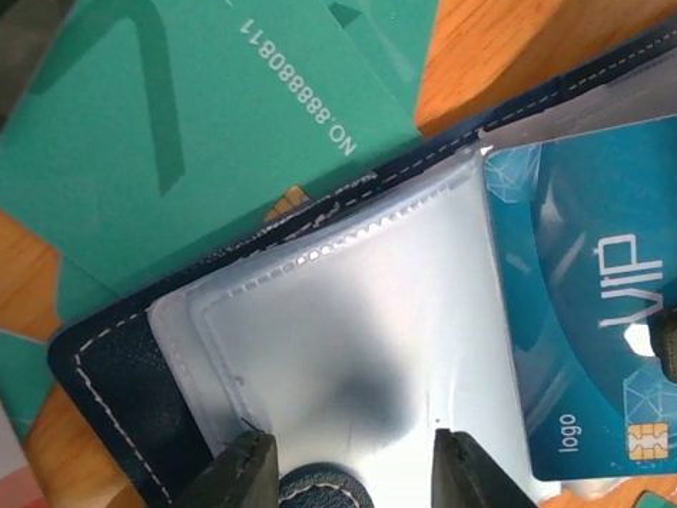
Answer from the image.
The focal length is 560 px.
**How much is the distance from the sleeve at (355,339) to the blue VIP card at (641,325)? Roughly is fine.**
6 centimetres.

**Which is more close to camera, point (286,42) or point (663,341)?**
Point (286,42).

**What's the distance from my viewpoint to the sleeve at (355,339)? Roughly is fine.**
10 centimetres.

**Quick one: depth of point (299,362)? Roughly is fine.**
10 centimetres.

**What's the length of the vector from point (265,392) to point (286,42)? Roughly is fine.**
6 centimetres.

